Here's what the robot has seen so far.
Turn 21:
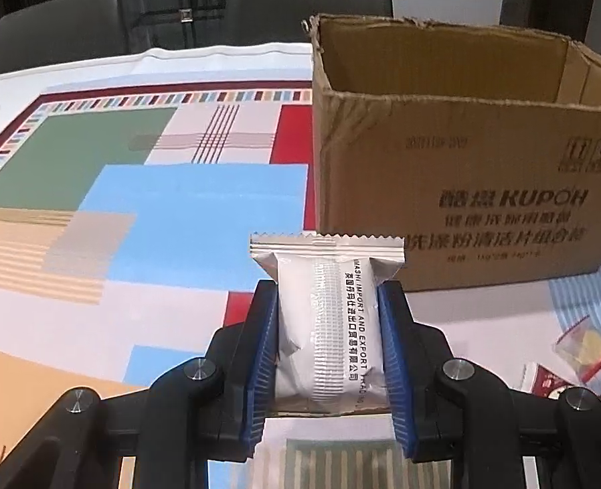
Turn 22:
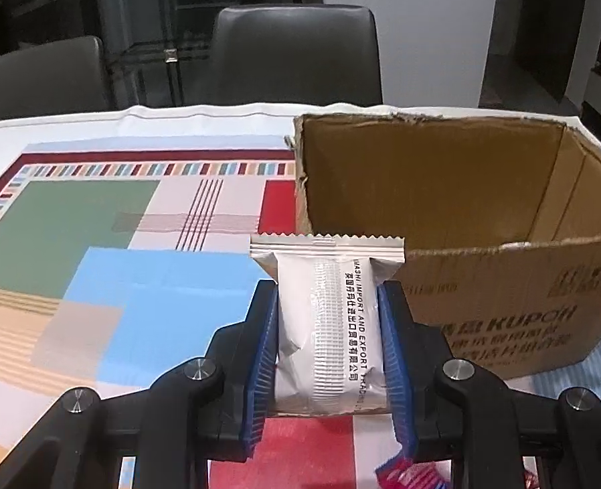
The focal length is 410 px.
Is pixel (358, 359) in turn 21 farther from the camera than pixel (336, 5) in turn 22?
nope
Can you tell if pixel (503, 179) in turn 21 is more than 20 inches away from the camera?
nope
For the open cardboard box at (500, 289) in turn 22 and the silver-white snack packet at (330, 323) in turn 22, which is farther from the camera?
open cardboard box
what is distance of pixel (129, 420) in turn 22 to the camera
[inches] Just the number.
2.8
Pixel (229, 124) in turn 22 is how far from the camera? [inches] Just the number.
23.8
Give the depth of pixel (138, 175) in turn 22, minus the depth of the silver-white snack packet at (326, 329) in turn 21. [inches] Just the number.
15.8
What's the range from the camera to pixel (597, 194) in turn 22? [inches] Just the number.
10.1
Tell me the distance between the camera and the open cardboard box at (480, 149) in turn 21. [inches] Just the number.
7.6
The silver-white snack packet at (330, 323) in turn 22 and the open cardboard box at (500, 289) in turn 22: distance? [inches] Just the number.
5.2
